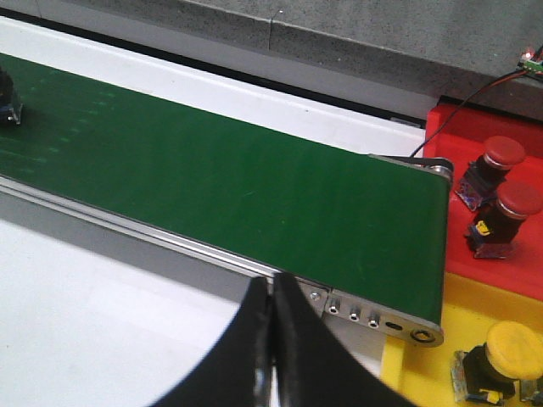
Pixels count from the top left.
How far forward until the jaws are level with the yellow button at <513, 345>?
12.0 cm

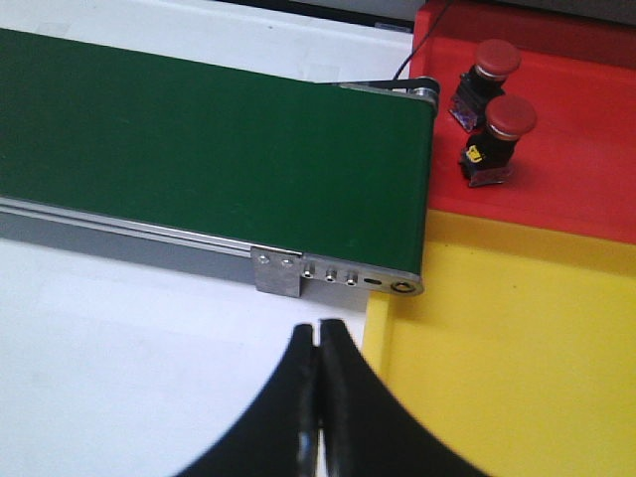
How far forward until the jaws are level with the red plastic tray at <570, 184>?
32.7 cm

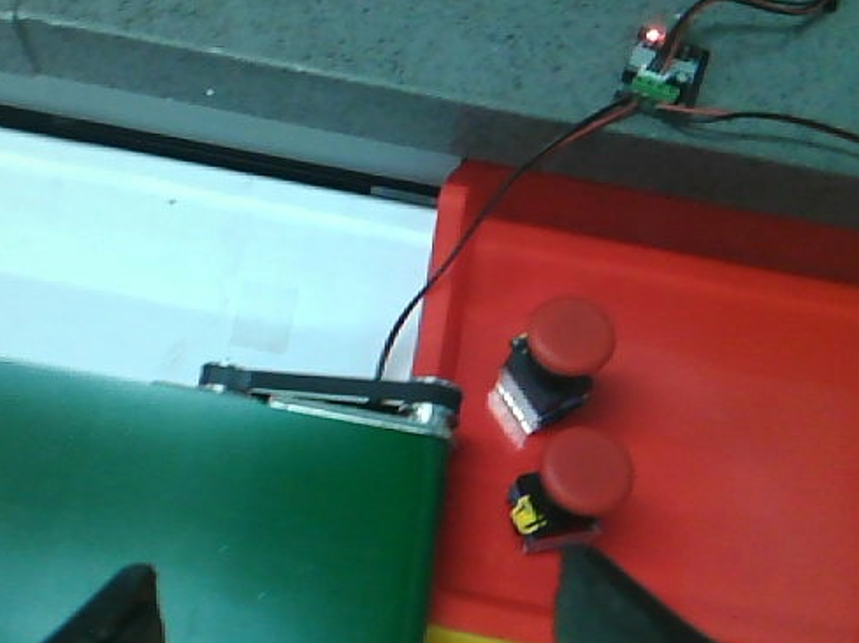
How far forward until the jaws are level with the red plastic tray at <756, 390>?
32.5 cm

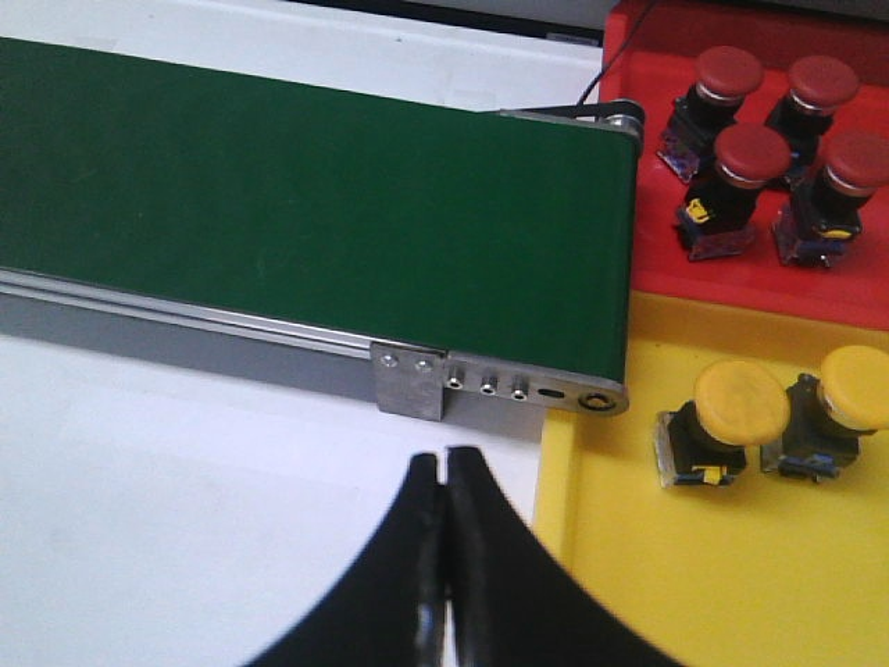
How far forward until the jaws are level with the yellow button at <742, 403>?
15.0 cm

